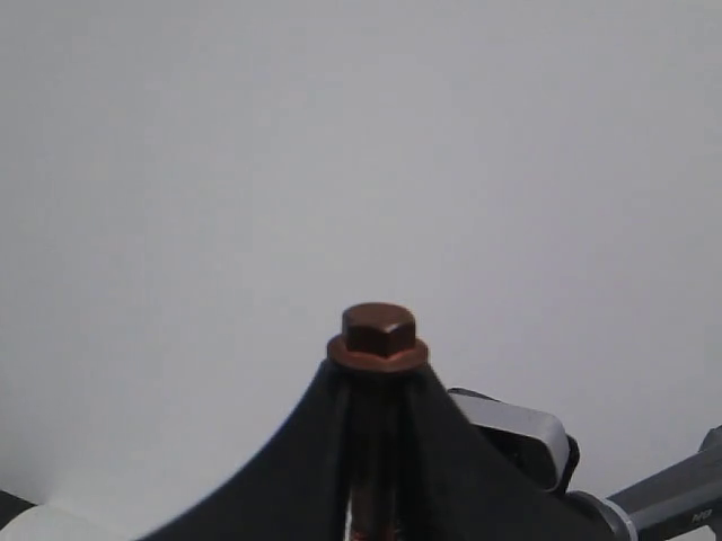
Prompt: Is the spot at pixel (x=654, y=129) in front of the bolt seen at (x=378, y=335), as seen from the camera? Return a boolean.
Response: False

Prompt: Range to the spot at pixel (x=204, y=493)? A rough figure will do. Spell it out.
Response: Sixty-nine centimetres.

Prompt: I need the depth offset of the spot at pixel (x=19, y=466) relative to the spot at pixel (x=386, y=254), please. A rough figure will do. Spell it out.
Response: Eleven centimetres.

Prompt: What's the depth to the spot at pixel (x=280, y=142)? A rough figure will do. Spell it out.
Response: Sixty-three centimetres.

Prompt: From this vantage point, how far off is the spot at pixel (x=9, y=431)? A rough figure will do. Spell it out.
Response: Seventy-three centimetres.

